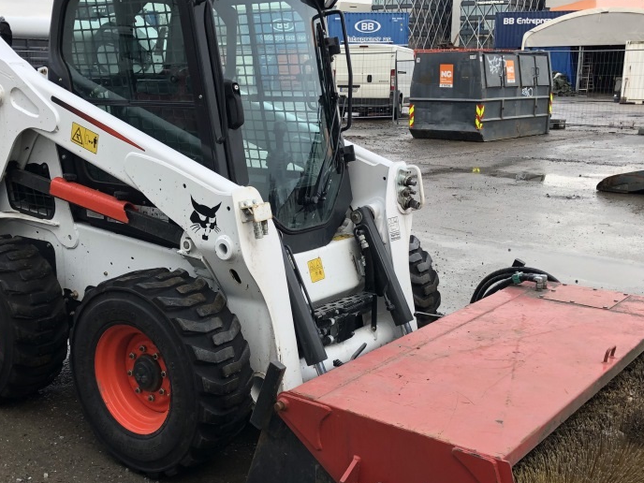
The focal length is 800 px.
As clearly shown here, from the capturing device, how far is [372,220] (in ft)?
14.0

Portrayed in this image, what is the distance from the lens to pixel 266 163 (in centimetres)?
391

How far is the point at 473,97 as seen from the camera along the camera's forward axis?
16933mm

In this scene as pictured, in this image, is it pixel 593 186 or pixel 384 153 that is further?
pixel 384 153

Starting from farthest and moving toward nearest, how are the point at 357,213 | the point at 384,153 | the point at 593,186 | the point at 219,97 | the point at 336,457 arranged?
the point at 384,153 > the point at 593,186 > the point at 357,213 > the point at 219,97 > the point at 336,457

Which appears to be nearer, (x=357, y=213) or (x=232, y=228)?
(x=232, y=228)

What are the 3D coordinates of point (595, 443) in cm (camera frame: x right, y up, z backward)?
(100, -74, -296)

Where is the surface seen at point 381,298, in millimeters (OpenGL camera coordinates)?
(311, -298, -4211)

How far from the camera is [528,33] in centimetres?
3529

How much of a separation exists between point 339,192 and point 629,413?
1.85 m

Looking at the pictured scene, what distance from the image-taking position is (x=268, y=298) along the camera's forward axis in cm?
337

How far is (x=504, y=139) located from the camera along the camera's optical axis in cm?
1780

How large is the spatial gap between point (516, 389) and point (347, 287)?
1.32 meters

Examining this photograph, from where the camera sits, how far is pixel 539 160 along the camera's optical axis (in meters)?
14.7

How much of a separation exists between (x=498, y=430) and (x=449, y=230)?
6391mm

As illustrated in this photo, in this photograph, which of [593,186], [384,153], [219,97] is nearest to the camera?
[219,97]

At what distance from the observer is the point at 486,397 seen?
115 inches

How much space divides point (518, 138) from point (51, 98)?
610 inches

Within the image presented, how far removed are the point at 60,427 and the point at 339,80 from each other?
733 inches

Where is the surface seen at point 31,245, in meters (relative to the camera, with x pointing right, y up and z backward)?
(-1.58, -0.02, -4.28)

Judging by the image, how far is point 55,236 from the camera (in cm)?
433

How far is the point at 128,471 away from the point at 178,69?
6.21ft
